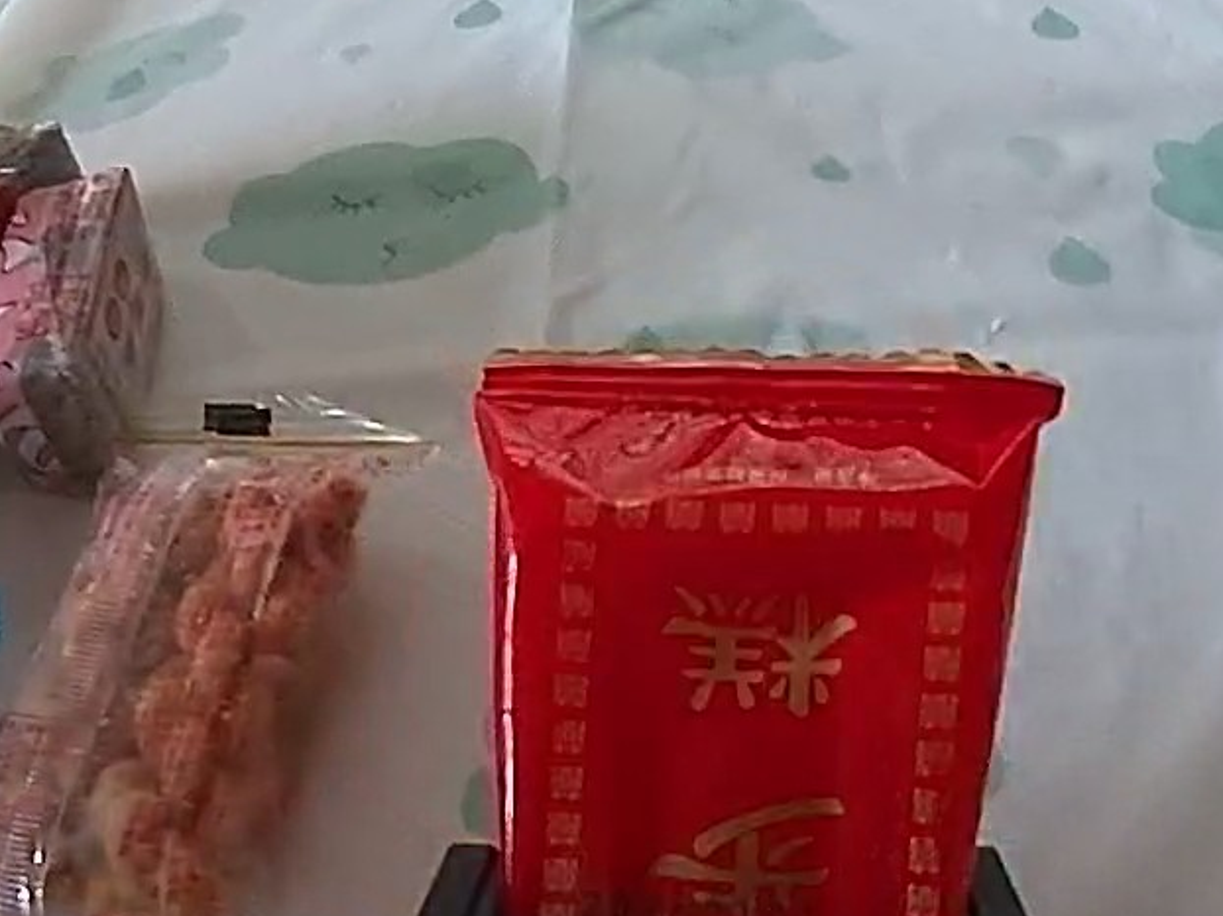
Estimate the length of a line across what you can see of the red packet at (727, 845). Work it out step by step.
True size ~ 4.6 cm
Edge pixels: (493, 829), (974, 863)
Size in pixels = sqrt((974 - 493)**2 + (863 - 829)**2) = 482 px
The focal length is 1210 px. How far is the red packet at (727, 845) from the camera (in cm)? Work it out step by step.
Depth = focal length * true size / size in pixels = 1210 * 4.6 / 482 = 11.5 cm
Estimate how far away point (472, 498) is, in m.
0.181
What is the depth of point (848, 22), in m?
0.254
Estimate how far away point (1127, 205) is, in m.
0.215
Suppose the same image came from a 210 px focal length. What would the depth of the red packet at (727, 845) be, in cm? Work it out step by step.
Depth = focal length * true size / size in pixels = 210 * 4.6 / 482 = 2.0 cm
